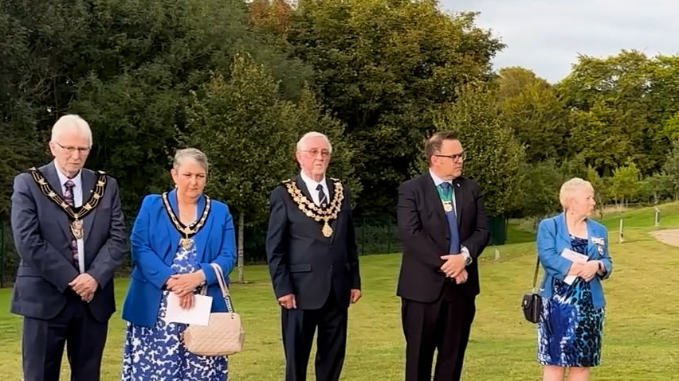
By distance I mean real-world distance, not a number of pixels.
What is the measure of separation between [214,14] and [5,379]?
97.1ft

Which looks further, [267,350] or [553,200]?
[553,200]

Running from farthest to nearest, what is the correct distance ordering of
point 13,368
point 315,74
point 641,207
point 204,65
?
point 641,207
point 315,74
point 204,65
point 13,368

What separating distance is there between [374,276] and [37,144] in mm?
11642

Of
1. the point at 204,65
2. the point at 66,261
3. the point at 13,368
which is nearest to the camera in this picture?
the point at 66,261

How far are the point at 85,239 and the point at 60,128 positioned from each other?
685mm

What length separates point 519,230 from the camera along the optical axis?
55.8m

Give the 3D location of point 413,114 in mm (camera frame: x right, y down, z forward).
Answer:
(3077, -3126, 47438)

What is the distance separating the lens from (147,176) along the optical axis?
3926 cm

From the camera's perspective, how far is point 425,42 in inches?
1932

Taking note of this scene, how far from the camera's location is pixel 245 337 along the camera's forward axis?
18.5 meters

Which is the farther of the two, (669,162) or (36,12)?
(669,162)

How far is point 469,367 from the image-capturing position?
45.1 feet

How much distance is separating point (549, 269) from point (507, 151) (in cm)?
3257

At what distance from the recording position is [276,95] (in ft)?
120

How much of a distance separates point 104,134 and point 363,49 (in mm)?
13723

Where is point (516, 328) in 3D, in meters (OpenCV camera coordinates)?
(3.25, 2.54, 20.74)

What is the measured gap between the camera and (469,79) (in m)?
47.8

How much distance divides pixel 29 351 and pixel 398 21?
42.8 m

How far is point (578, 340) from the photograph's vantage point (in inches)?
324

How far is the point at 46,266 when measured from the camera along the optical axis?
692cm

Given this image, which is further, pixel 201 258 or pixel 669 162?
pixel 669 162

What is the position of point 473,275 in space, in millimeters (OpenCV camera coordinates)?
(1035, 656, 8719)
